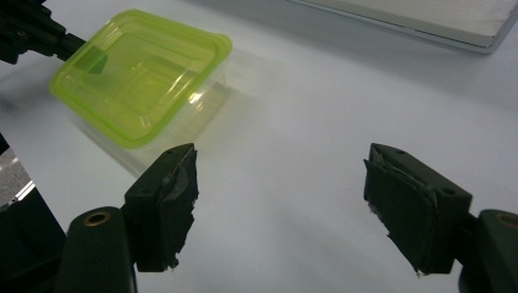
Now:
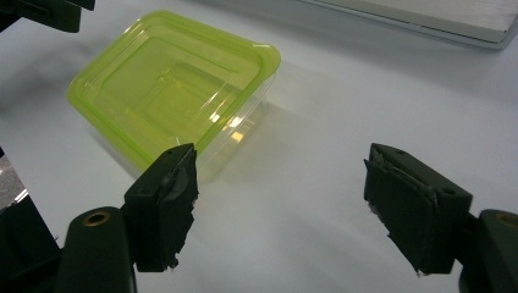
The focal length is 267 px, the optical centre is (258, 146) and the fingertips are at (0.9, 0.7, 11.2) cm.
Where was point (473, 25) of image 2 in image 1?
[463, 30]
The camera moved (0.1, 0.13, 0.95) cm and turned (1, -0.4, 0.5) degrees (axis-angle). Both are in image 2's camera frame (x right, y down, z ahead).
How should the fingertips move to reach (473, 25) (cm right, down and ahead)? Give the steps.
In image 1: (463, 30)
Lens distortion: small, but the shift is too small to rely on once the turn is undone
Estimated depth ≈ 18.5 cm
Right of the camera ≈ 15.1 cm
Down from the camera ≈ -8.5 cm
From the fingertips = (right, down, depth) - fingertips = (15.1, -8.5, 18.5) - (0.9, 0.7, 11.2) = (14.2, -9.2, 7.3) cm
Between the fingers? no
